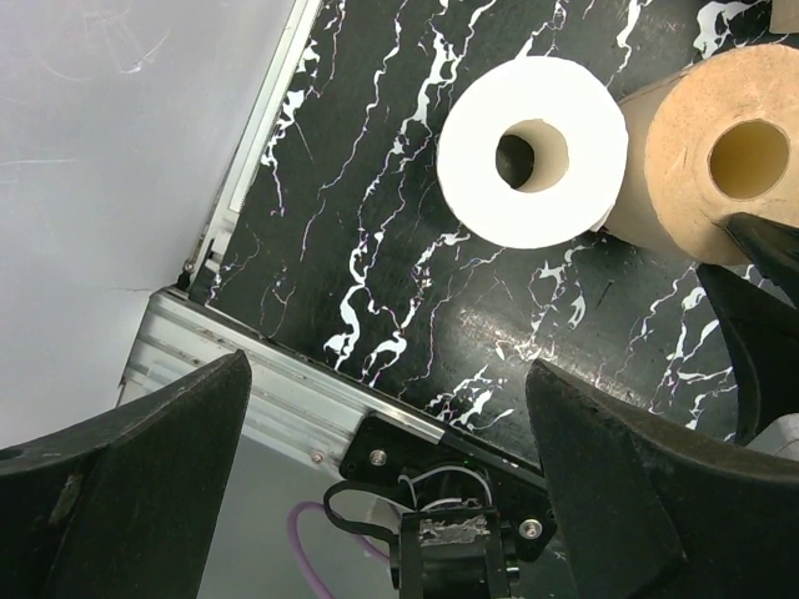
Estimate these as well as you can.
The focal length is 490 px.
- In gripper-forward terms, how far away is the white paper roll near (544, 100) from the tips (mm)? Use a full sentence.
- To be level with the white paper roll near (544, 100), the gripper must still advance 172 millimeters.
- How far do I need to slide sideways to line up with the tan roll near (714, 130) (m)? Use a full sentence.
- The off-center distance of the tan roll near (714, 130) from the gripper centerline is 0.172 meters right.
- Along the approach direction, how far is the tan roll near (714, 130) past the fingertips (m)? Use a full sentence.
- Looking down the gripper's axis, the fingertips are behind the tan roll near (714, 130) by 0.154 meters.
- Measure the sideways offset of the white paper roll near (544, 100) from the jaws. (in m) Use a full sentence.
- The TCP must translate sideways to align with the white paper roll near (544, 100), by 0.084 meters right.
